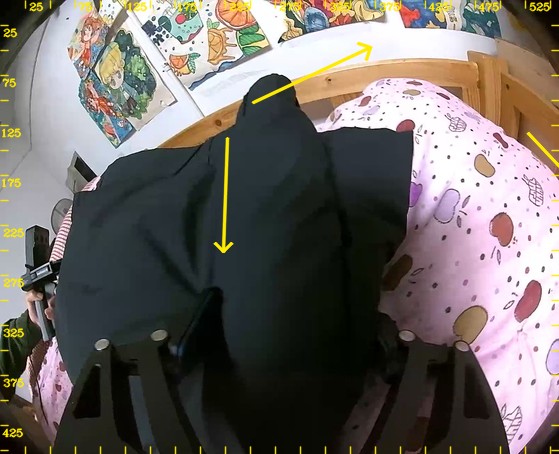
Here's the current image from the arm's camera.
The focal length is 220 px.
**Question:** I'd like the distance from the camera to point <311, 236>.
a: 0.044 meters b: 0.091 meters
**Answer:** b

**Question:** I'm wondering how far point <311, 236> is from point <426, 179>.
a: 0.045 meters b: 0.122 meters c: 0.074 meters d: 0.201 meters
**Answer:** c

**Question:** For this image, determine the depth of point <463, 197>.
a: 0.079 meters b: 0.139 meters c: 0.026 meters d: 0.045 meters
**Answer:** a

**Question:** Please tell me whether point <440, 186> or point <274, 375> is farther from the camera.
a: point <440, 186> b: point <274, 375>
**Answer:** a

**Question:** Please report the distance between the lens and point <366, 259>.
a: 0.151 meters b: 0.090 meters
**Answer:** b

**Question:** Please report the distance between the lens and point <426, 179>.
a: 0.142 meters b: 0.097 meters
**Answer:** b

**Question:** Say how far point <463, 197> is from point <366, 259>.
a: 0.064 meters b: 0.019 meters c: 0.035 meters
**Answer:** a

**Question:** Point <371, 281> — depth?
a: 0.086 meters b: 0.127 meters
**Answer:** a

